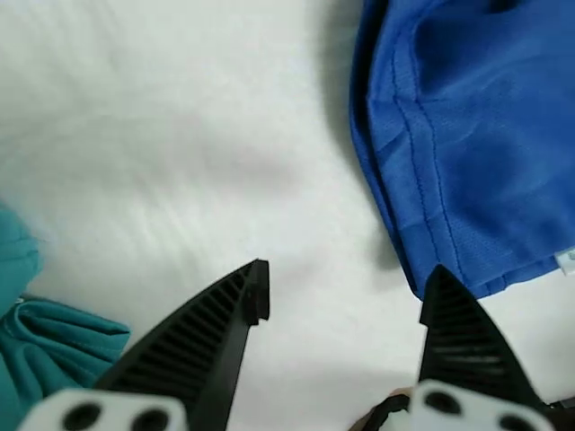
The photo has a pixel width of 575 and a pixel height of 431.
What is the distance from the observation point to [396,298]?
0.196 metres

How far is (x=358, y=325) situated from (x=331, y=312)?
0.060 ft

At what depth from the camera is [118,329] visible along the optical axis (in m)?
0.186

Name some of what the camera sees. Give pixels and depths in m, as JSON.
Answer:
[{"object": "blue hem", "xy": [426, 171], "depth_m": 0.146}]

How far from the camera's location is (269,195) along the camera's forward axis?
15.7cm

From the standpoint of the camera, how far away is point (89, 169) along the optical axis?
0.472 ft

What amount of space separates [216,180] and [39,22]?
0.071 m

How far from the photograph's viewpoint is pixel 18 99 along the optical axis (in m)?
0.129

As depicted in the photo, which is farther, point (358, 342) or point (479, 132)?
point (358, 342)

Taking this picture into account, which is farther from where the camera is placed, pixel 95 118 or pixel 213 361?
pixel 95 118

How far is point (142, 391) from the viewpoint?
0.079m

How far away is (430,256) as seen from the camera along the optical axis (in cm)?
16.2

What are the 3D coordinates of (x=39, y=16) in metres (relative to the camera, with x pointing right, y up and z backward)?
(-0.072, 0.058, -0.117)

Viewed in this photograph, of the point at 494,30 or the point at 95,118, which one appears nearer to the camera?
the point at 494,30

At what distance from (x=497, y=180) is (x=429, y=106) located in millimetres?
40

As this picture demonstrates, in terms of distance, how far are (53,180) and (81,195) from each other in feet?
0.033

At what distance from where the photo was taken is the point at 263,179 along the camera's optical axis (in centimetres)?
15.3

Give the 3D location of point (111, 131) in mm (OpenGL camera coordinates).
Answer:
(-59, 29, -138)
